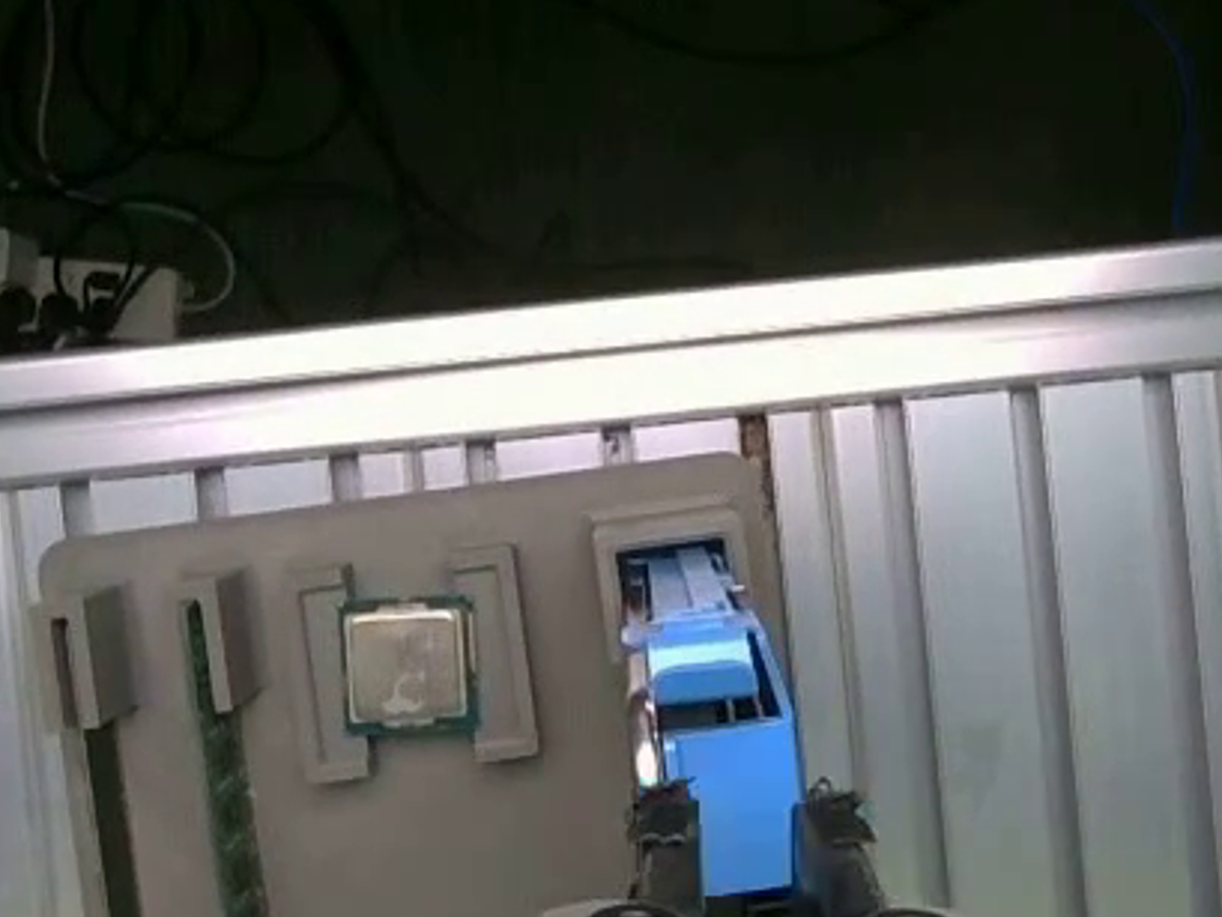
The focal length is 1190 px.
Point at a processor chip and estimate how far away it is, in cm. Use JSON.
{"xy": [410, 646], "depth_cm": 32.1}
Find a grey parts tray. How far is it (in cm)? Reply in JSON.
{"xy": [258, 834], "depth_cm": 33.3}
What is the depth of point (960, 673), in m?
0.342
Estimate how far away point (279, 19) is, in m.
1.161
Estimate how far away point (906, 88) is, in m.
1.160
